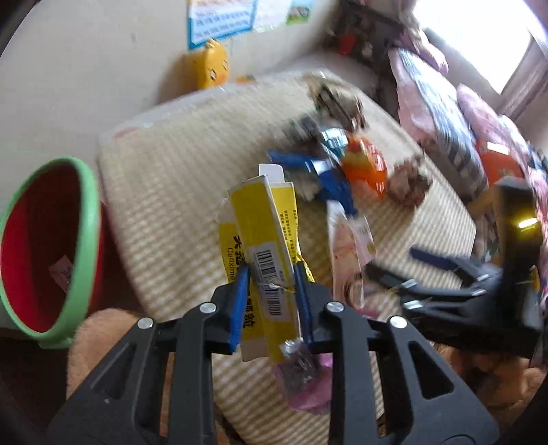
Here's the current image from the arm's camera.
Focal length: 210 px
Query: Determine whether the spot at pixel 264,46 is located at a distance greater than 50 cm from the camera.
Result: Yes.
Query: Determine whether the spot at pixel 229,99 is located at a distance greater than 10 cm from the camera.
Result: Yes.
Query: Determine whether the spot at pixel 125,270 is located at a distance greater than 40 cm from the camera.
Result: No.
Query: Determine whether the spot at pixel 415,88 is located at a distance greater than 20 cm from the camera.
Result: Yes.
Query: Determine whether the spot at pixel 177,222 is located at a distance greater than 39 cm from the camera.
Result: No.
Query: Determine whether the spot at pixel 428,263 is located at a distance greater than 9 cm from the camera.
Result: Yes.
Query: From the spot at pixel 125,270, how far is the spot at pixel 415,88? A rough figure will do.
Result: 100 cm.
